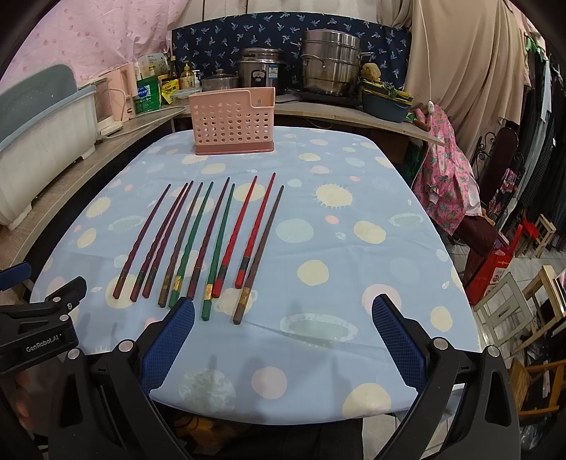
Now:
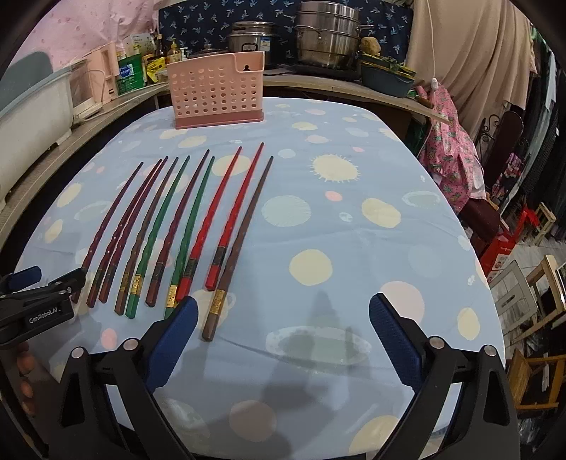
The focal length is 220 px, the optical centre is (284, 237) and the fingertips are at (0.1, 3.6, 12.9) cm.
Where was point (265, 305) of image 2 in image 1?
[280, 298]
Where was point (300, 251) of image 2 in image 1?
[306, 261]
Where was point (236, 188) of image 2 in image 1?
[255, 211]
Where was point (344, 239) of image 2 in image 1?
[339, 252]
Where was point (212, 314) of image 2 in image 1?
[240, 304]
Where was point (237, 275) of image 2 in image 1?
[259, 277]
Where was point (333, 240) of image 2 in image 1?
[330, 253]
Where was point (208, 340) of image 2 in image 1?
[237, 323]
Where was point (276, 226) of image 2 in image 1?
[287, 242]
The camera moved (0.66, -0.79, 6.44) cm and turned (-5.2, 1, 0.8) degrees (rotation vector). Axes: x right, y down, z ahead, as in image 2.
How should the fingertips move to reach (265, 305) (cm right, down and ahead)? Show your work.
Same point in image 1: (280, 298)
Lens distortion: small
With the camera's turn undone = (280, 298) rotated by (5.2, -1, -0.8) degrees = (277, 277)
Shift in y = 277 - 305 = -28 px
Pixels from centre = 277 - 237 = 40 px
Depth = (focal length * move down - pixels from centre * move ahead) / shift = (220 * (-0.79) - 40 * 6.44) / (-28) = (-173.8 - 257.6) / (-28) = -431.4 / (-28) = 15.4 cm
Right of the camera = (x - centre x) * depth / focal length = (265 - 284) * 15.4 / 220 = -1.3 cm
Down from the camera = (y - centre y) * depth / focal length = (305 - 237) * 15.4 / 220 = 4.8 cm
From the fingertips = (right, down, depth) - fingertips = (-1.3, 4.8, 15.4) - (0.1, 3.6, 12.9) = (-1.4, 1.2, 2.5) cm
Would the fingertips close on that exact spot? no
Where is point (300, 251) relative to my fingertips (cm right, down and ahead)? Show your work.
Same point in image 1: (306, 261)
Lens distortion: small
With the camera's turn undone = (306, 261) rotated by (5.2, -1, -0.8) degrees = (302, 241)
Shift in y = 241 - 251 = -10 px
Pixels from centre = 241 - 237 = 4 px
Depth = (focal length * move down - pixels from centre * move ahead) / shift = (220 * (-0.79) - 4 * 6.44) / (-10) = (-173.8 - 25.76) / (-10) = -199.56 / (-10) = 20.0 cm
Right of the camera = (x - centre x) * depth / focal length = (300 - 284) * 20.0 / 220 = 1.5 cm
Down from the camera = (y - centre y) * depth / focal length = (251 - 237) * 20.0 / 220 = 1.3 cm
From the fingertips = (right, down, depth) - fingertips = (1.5, 1.3, 20.0) - (0.1, 3.6, 12.9) = (1.4, -2.3, 7.1) cm
Would the fingertips close on that exact spot? no
